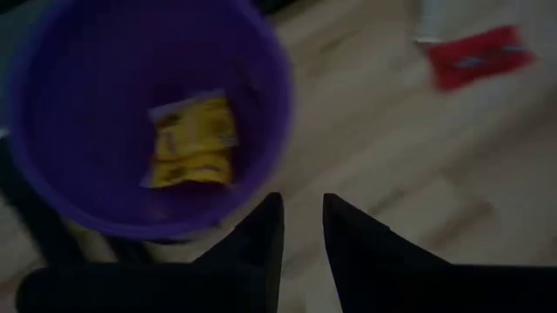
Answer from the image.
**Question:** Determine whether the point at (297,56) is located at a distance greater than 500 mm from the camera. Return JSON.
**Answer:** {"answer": false}

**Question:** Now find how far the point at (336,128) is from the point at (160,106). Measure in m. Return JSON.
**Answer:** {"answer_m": 0.178}

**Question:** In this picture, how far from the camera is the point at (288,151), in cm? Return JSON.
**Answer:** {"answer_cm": 30.0}

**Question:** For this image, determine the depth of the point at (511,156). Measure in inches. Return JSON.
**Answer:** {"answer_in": 12.4}

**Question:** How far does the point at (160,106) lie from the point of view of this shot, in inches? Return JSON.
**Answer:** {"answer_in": 10.3}

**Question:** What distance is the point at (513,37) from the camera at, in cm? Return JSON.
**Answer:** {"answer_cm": 32.9}

